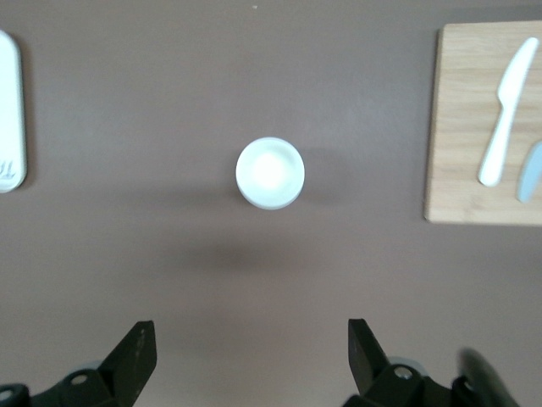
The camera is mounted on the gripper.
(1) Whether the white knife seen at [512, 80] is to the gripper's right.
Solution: yes
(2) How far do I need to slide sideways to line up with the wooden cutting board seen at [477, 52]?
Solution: 25.4 centimeters right
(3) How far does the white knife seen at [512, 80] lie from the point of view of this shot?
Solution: around 38.2 centimeters
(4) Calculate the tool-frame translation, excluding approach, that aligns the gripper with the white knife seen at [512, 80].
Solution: 29.5 centimeters right, 17.9 centimeters up
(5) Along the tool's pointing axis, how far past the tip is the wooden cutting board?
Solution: around 24.3 centimeters
